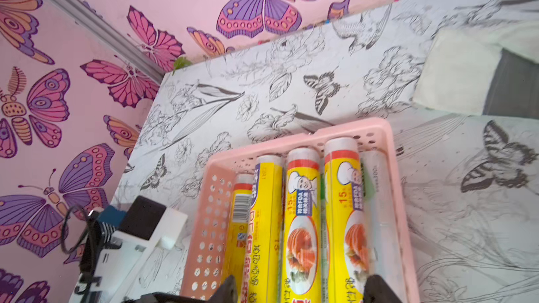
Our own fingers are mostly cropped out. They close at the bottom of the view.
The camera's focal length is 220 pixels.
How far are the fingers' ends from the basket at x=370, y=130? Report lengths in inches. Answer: Roughly 7.5 inches.
